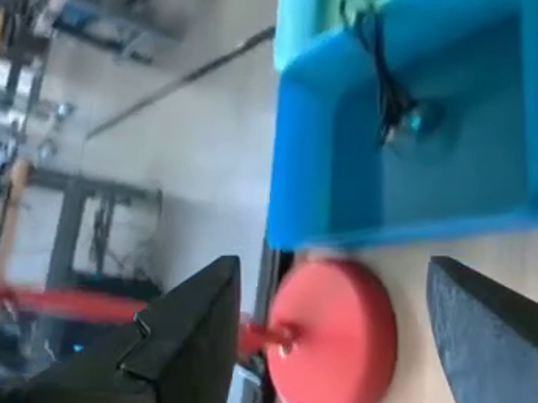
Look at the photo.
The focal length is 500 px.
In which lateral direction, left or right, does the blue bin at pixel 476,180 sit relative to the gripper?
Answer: right
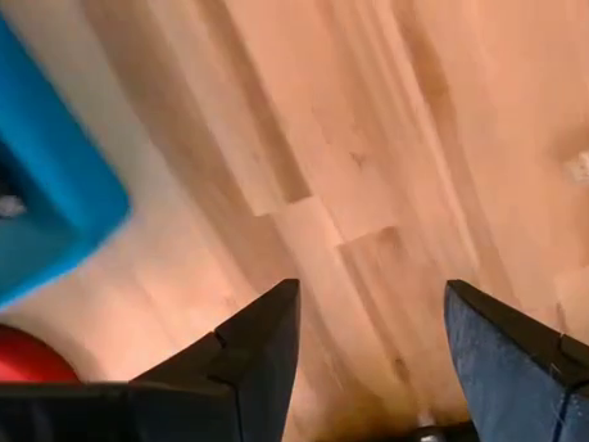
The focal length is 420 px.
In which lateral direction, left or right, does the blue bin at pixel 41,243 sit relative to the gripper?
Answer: left
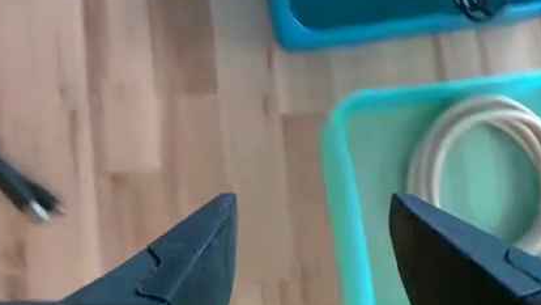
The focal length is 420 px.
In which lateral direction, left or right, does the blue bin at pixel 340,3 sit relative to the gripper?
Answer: right
